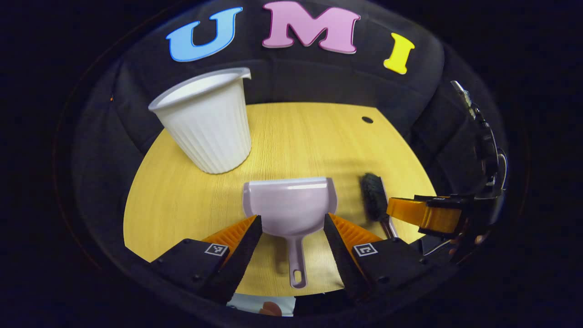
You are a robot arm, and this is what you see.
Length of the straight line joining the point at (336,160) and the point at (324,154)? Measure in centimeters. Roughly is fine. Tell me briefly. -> Measured in 3D, the distance from the point at (336,160) to the point at (324,154) is 3 centimeters.
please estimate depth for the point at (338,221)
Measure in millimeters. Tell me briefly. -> The depth of the point at (338,221) is 127 millimeters.
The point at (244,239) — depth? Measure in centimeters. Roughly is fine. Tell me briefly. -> The depth of the point at (244,239) is 10 centimeters.
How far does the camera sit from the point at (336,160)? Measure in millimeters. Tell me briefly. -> The camera sees the point at (336,160) at a depth of 319 millimeters.
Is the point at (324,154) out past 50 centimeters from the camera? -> no
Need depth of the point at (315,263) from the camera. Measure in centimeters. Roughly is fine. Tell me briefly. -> From the lens, the point at (315,263) is about 19 centimeters away.
